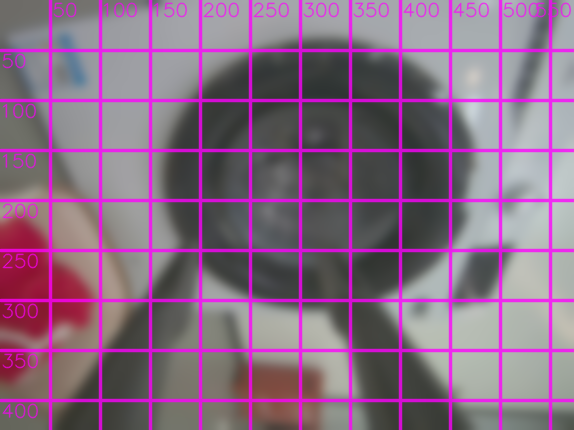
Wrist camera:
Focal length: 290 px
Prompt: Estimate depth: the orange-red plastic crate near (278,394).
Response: 172 cm

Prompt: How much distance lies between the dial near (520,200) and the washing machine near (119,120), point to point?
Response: 67 cm

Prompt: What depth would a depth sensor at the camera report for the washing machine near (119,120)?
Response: 44 cm

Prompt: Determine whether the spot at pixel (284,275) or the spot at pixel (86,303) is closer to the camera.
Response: the spot at pixel (86,303)

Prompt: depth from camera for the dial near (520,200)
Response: 50 cm

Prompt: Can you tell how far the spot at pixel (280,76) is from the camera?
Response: 38 cm

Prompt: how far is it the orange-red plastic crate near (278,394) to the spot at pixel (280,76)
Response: 182 cm

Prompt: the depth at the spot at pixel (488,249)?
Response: 57 cm

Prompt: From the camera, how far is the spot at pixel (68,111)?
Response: 44 cm

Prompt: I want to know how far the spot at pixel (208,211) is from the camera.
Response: 52 cm

